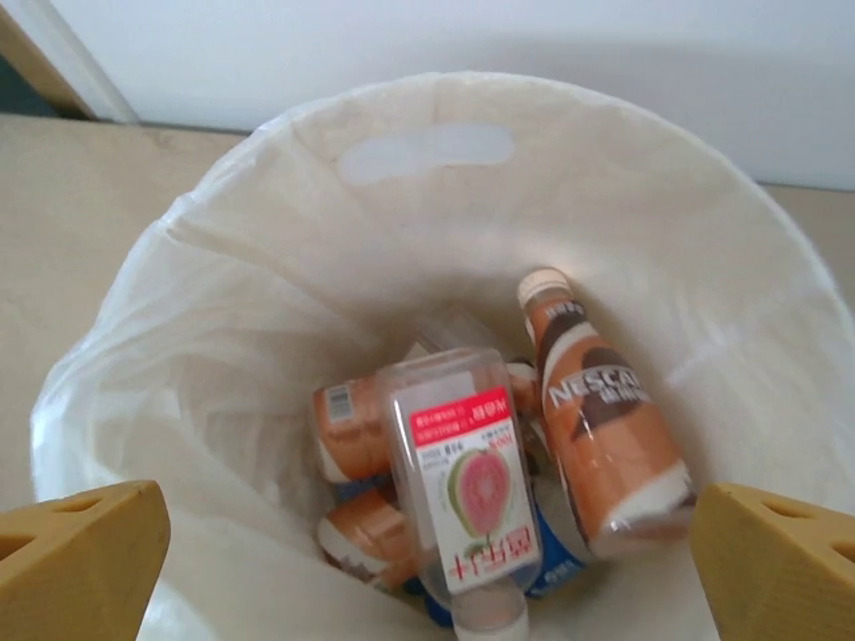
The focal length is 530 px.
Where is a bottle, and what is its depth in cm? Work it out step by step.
Position in the image: (612, 448)
Edges: (546, 429), (644, 390)
Span in the image = √((644 − 546)² + (429 − 390)²) = 105 px
True span ≈ 5.1 cm
Distance = focal length × true span ÷ span in the image = 530 × 5.1 ÷ 105 = 25.7 cm
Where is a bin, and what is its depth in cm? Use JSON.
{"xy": [384, 203], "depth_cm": 29.0}
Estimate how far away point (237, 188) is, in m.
0.224
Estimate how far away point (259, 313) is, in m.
0.268
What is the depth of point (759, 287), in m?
0.204
